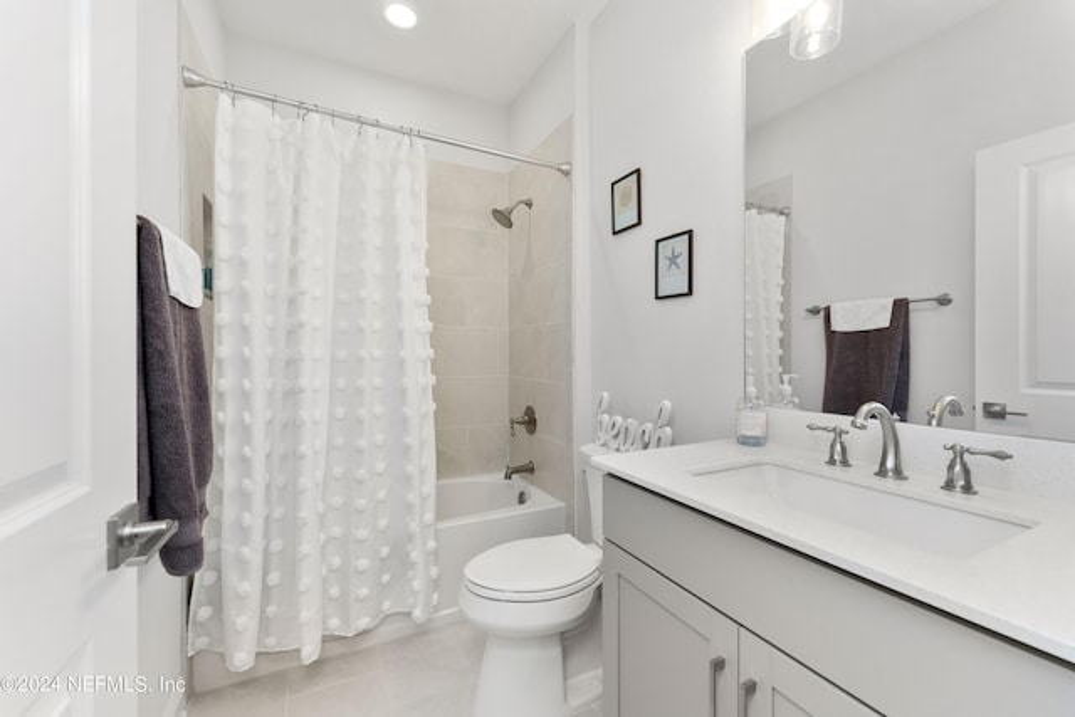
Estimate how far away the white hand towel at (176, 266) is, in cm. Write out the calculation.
Opposite edges: (155, 224), (199, 308)
Physical size: about 20.4 cm
Size in the image = sqrt((199 - 155)^2 + (308 - 224)^2) = 95 px
Focal length: about 440 px
Depth = focal length * physical size / size in the image = 440 * 20.4 / 95 = 94.5 cm
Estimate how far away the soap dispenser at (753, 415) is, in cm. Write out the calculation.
Opposite edges: (752, 375), (751, 446)
Physical size: about 19.9 cm
Size in the image = sqrt((752 - 751)^2 + (446 - 375)^2) = 71 px
Depth = focal length * physical size / size in the image = 440 * 19.9 / 71 = 123.3 cm
